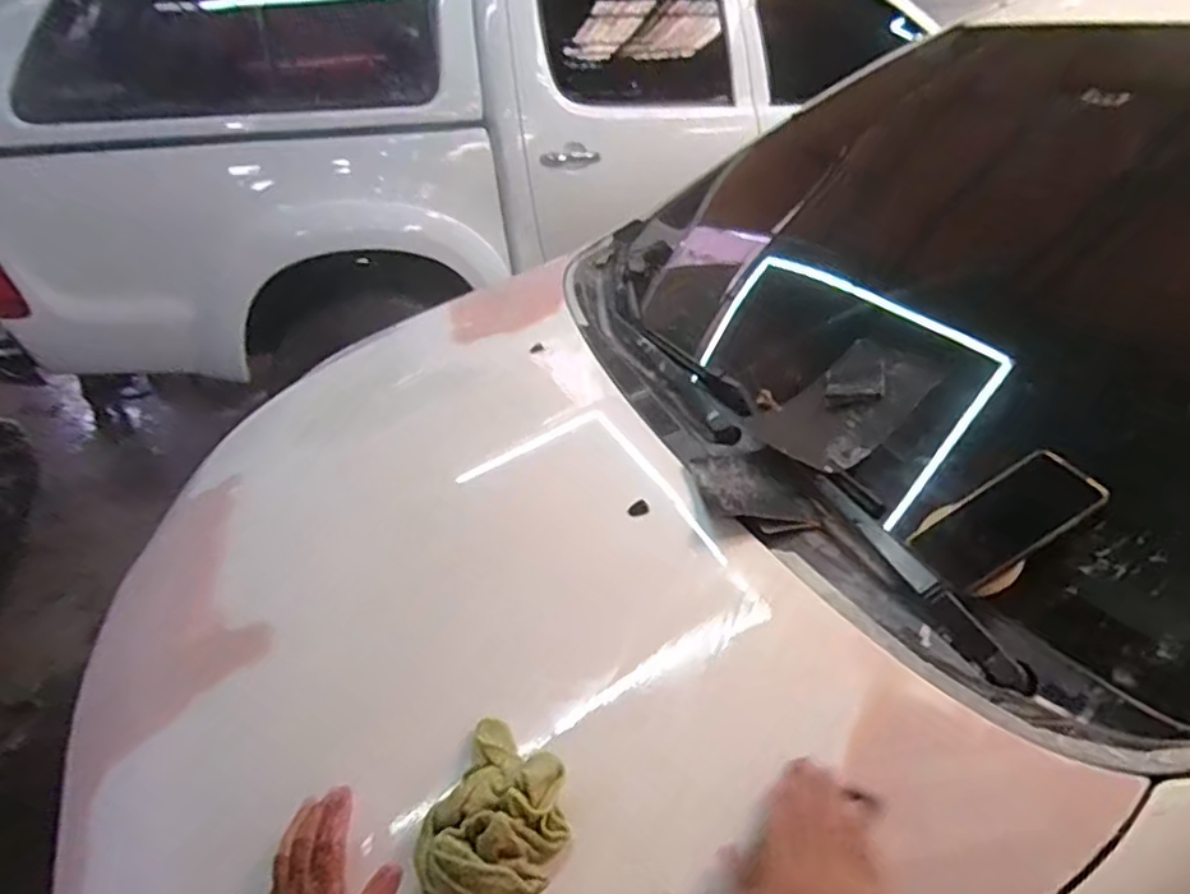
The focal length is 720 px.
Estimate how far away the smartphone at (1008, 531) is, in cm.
69.3
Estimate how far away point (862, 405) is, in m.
0.895
